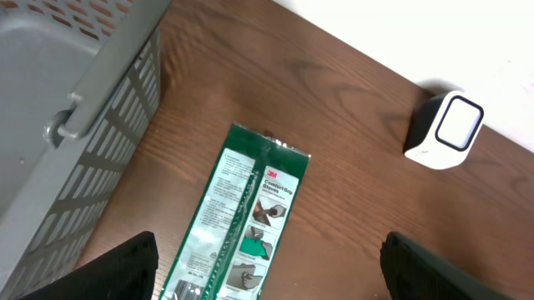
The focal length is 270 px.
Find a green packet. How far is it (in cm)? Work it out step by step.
Position in the image: (230, 242)
Edges: (196, 210), (279, 243)
Size in the image = √((279 − 196)² + (243 − 210)²) = 89 px
Real size ≈ 13.5 cm
Depth = focal length × real size ÷ size in the image = 270 × 13.5 ÷ 89 = 41.0 cm
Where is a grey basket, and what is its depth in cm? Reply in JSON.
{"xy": [80, 44], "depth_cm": 37.3}
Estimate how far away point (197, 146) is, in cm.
41.9
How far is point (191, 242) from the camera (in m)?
0.386
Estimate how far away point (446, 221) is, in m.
0.512
